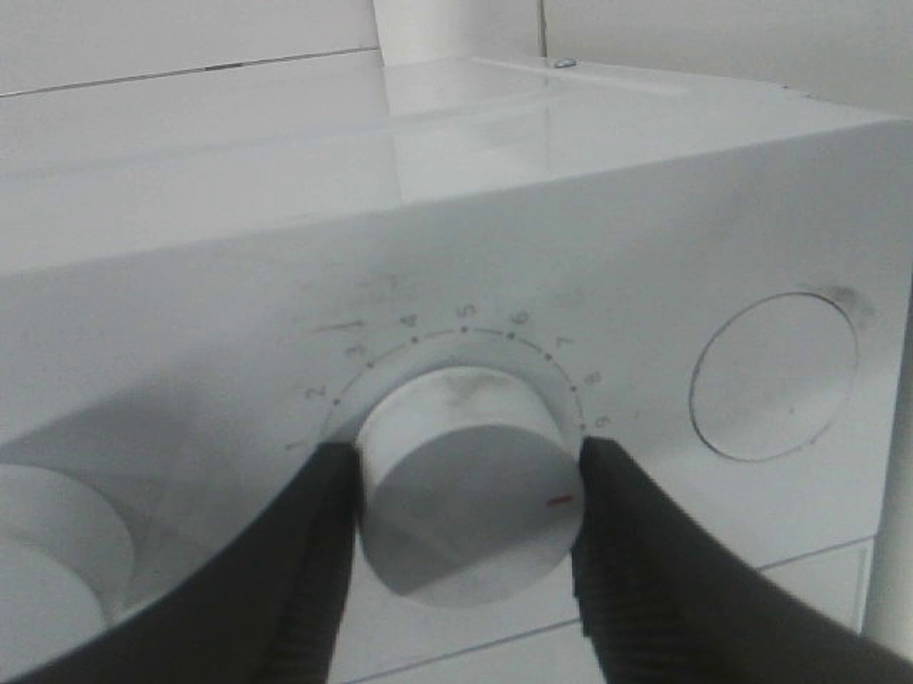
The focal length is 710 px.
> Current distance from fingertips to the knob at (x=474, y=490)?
That's about 0.014 m.
